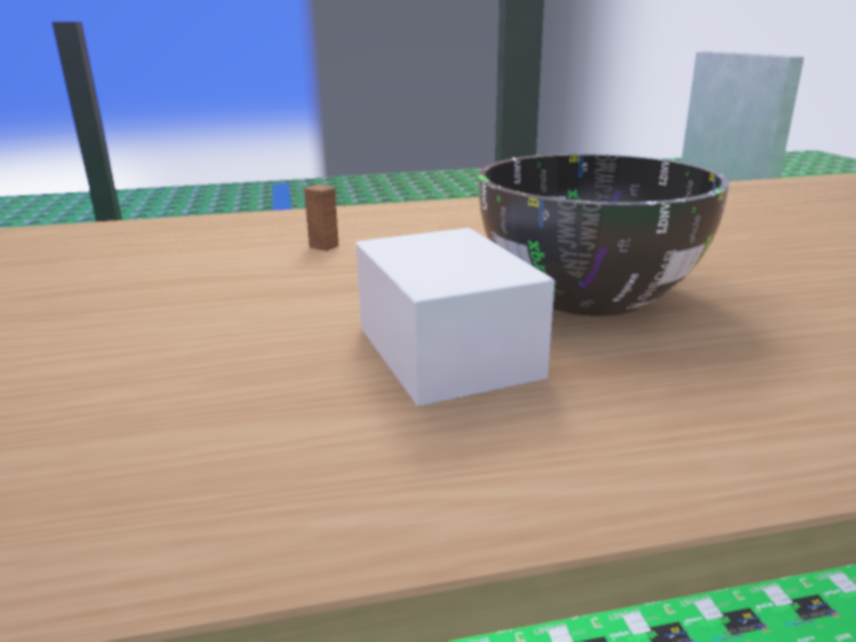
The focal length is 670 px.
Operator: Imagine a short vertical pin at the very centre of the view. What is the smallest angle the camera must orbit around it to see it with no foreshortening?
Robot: 24°
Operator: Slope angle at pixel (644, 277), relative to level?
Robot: 65°
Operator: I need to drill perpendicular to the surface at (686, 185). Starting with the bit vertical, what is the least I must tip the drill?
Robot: 86°
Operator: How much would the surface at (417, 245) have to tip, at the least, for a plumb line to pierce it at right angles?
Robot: 0°
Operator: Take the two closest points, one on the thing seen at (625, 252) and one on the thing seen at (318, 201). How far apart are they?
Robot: 15.6 centimeters
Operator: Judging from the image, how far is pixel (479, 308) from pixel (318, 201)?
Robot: 28.7 centimeters
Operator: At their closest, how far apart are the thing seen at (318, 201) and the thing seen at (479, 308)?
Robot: 17.4 centimeters
